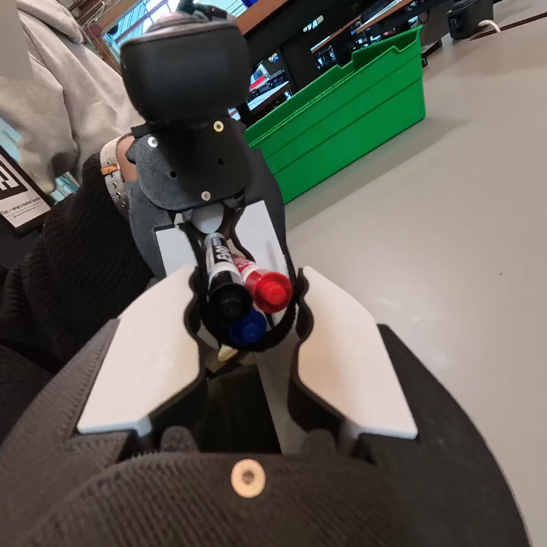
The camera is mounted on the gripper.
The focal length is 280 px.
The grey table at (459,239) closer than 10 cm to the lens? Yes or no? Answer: no
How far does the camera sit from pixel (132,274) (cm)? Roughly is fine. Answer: 28 cm
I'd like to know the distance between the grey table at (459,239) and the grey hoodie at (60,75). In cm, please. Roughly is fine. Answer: 67 cm
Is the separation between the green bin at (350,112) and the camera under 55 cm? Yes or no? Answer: yes
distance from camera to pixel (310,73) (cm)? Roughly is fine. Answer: 75 cm
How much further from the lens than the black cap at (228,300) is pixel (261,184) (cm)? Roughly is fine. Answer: 8 cm
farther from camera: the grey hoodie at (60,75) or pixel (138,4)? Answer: pixel (138,4)
